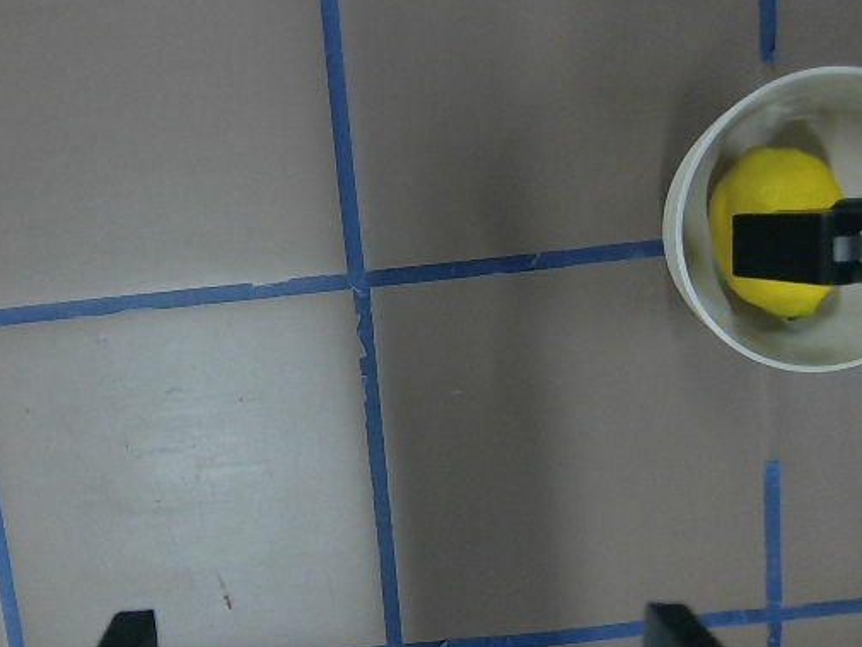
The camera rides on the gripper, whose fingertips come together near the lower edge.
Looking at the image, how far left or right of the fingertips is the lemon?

21.0 centimetres right.

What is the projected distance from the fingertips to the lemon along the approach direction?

~26.3 centimetres.

